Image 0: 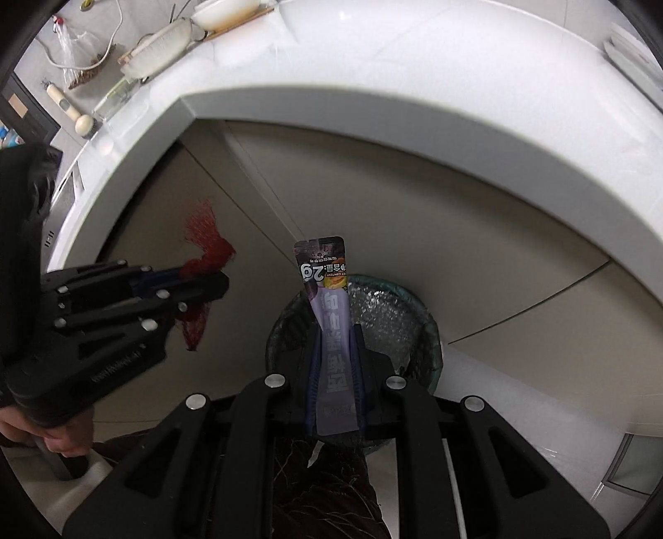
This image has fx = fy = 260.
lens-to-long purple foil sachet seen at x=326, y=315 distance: 4.9 in
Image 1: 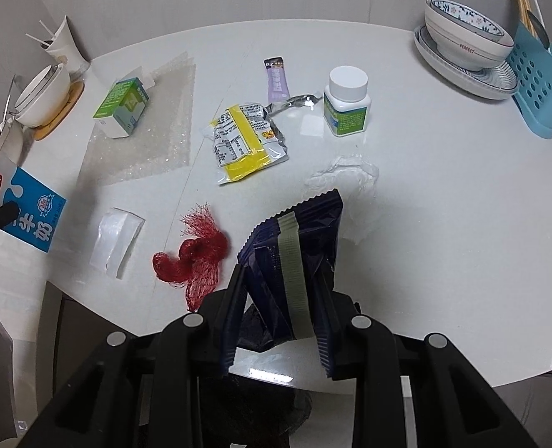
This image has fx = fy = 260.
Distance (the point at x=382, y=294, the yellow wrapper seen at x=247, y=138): 7.6 in
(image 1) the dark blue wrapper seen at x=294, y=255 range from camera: 4.1 in
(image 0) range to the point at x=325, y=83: 4.7 in
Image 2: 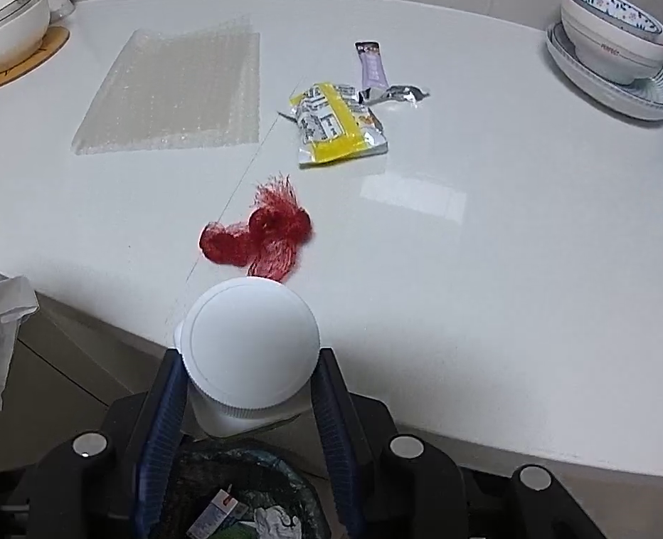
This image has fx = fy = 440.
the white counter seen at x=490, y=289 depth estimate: 11.2 in
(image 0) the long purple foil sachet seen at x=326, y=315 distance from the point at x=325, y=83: 5.1 in
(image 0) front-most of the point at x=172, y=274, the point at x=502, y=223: the point at x=172, y=274
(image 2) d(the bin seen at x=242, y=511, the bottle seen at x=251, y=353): 26.8 in
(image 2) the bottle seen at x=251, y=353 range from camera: 4.3 in
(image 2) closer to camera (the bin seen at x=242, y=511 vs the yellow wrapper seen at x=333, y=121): the yellow wrapper
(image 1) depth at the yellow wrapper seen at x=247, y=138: 9.7 in
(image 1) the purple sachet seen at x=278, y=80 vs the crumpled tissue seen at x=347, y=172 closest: the crumpled tissue
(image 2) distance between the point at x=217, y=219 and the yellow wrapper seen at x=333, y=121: 4.9 in
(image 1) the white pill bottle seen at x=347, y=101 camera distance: 8.4 in
